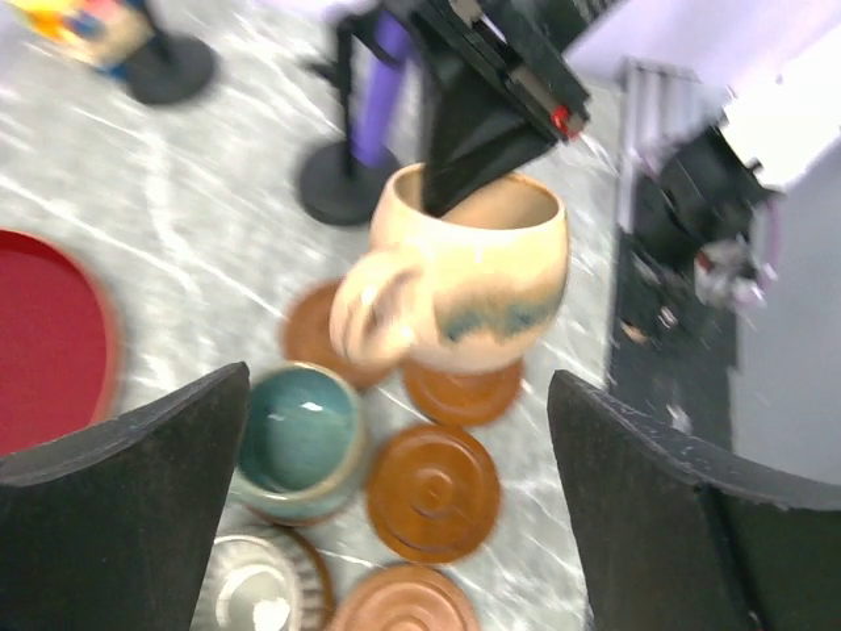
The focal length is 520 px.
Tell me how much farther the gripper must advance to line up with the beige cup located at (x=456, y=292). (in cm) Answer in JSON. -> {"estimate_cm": 6.9}
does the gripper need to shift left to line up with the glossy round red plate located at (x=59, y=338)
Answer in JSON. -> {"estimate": true}
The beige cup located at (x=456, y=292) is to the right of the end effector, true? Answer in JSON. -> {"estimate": true}
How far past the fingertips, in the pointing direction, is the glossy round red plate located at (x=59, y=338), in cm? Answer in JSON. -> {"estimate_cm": 18.2}
